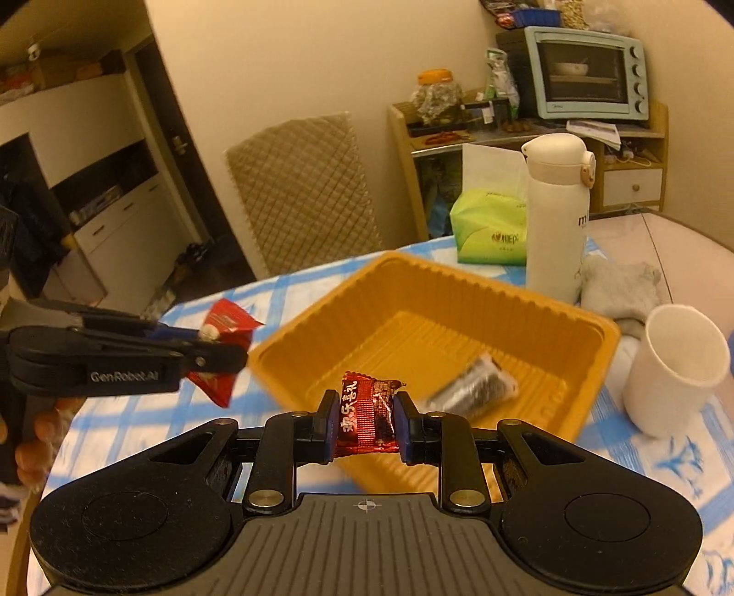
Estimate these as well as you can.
Hey, which is nearer the camera, the small dark-red candy at column 366, row 417 or the surface at column 564, row 427?
A. the small dark-red candy at column 366, row 417
B. the surface at column 564, row 427
A
Estimate the distance between the camera and the surface at column 499, row 313.
A. 52.7 centimetres
B. 17.7 centimetres
C. 90.9 centimetres
D. 30.5 centimetres
D
The small dark-red candy at column 366, row 417 from the surface at column 346, row 346, distance?
A. 24.2 centimetres
B. 40.7 centimetres
A
the surface at column 346, row 346 or the surface at column 535, row 237 nearer to camera
A. the surface at column 535, row 237
B. the surface at column 346, row 346
A
Could you estimate how far the surface at column 335, row 373 is from the camera?
A. 17.5 centimetres
B. 4.2 centimetres
C. 8.5 centimetres
D. 36.1 centimetres
D
Does the surface at column 345, row 243 lie beyond 50 centimetres of the camera?
A. Yes
B. No
A
please estimate depth for the surface at column 128, row 163
A. 456.5 centimetres
B. 221.0 centimetres
C. 317.6 centimetres
D. 153.7 centimetres
B
